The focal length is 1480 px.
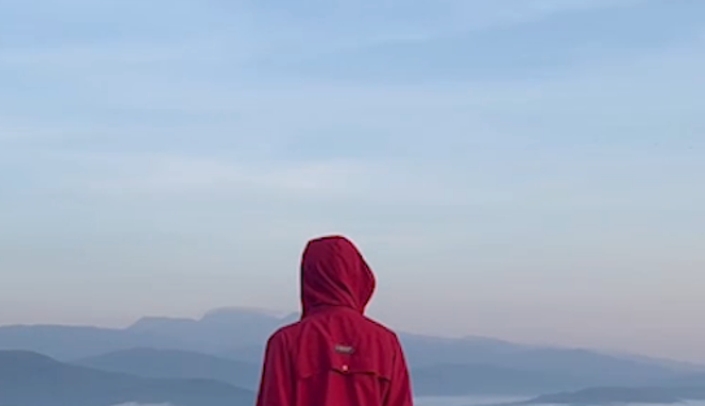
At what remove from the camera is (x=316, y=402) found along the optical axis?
19.6 feet

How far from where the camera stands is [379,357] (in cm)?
609

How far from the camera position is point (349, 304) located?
617cm

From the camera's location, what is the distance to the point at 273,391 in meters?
5.91

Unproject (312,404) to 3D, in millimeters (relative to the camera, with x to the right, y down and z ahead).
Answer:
(-163, 818, 5975)

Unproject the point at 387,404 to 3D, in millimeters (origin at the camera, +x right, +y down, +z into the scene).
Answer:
(148, 851, 6227)

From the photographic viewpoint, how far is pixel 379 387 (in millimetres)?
6130

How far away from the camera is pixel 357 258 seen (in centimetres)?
622

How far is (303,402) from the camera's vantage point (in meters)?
5.97

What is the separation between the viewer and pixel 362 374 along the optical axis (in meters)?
6.03

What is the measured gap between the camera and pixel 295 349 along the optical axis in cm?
598
